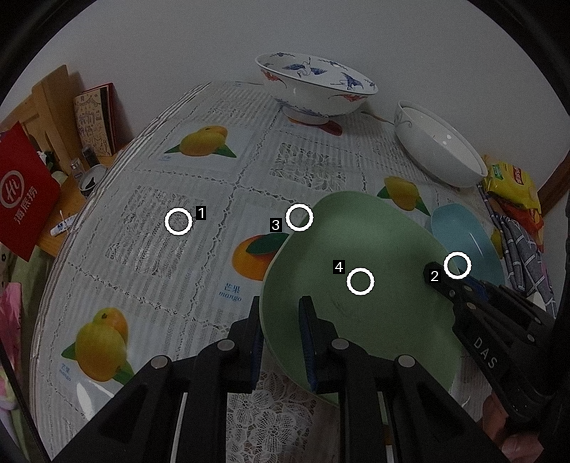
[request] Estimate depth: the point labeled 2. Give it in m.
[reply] Estimated at 0.196 metres.
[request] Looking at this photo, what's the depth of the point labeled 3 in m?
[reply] I'd estimate 0.195 metres.
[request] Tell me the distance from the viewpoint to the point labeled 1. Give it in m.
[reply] Close to 0.175 metres.
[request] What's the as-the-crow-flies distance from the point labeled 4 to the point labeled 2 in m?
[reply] About 0.153 metres, straight-line.
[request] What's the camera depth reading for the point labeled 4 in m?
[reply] Roughly 0.156 metres.
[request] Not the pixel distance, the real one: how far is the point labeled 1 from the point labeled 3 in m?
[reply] My estimate is 0.107 metres.
